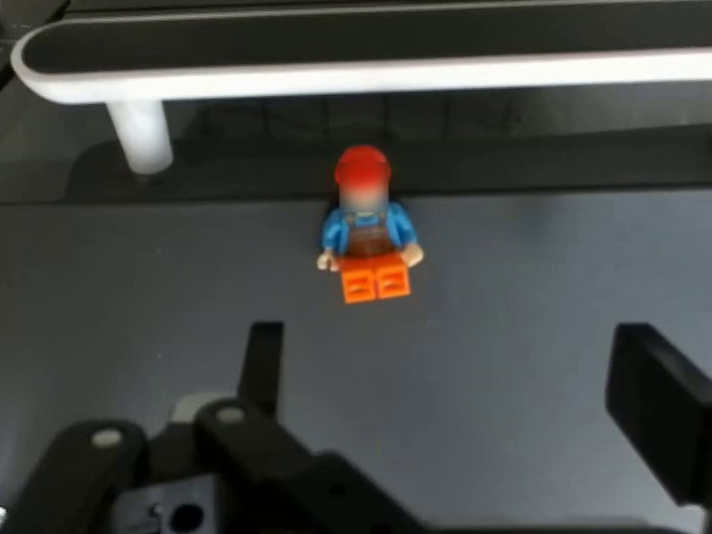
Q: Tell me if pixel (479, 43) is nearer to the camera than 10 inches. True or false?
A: true
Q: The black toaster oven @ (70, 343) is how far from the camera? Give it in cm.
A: 19.9 centimetres
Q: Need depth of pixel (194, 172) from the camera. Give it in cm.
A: 19.1 centimetres
